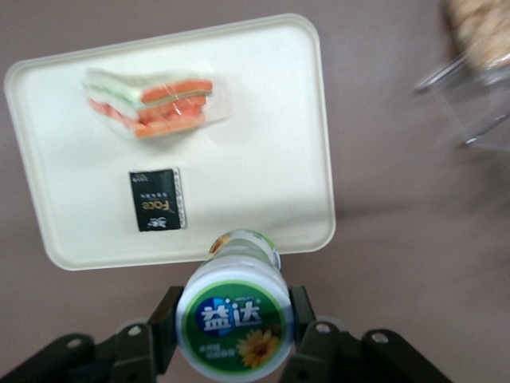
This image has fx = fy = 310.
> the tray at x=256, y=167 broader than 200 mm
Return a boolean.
True
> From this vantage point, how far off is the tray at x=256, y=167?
Around 373 mm.
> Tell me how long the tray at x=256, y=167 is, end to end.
Around 394 mm.
